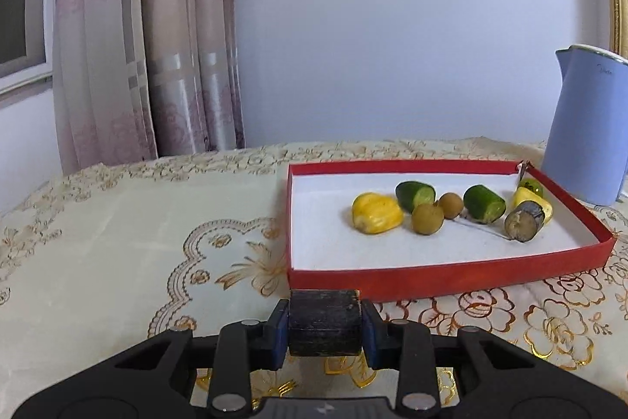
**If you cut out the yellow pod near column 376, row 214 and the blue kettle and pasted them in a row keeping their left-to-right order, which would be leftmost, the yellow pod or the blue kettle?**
the yellow pod

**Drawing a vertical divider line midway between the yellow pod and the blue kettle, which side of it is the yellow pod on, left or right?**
left

